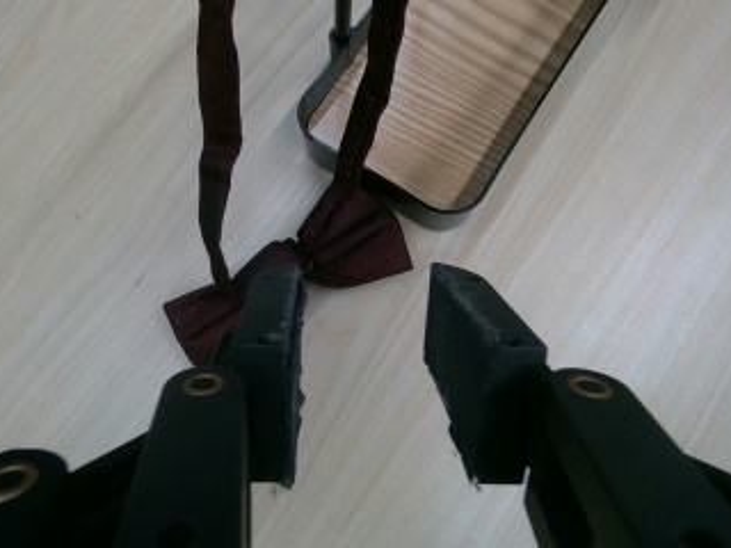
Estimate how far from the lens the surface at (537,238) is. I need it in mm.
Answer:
258 mm.
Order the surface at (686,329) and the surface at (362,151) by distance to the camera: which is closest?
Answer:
The surface at (362,151).
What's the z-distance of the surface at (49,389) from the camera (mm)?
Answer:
235 mm.
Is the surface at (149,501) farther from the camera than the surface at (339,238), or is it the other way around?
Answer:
The surface at (339,238).
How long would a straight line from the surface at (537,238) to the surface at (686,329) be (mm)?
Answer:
80 mm.
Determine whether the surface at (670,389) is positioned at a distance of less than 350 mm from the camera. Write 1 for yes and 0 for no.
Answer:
1
